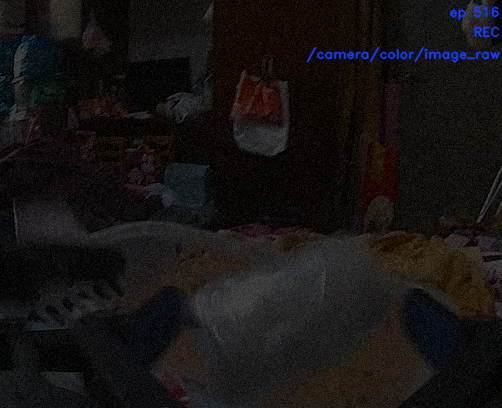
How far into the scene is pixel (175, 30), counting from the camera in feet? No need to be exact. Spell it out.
ten feet

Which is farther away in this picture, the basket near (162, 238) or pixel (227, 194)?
pixel (227, 194)

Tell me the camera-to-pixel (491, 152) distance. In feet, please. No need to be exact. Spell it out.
seven feet

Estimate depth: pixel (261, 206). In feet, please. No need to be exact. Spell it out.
eight feet

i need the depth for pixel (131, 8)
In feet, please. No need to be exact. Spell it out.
ten feet

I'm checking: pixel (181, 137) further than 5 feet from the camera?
yes

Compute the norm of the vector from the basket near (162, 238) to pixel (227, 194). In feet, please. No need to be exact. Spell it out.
seven feet

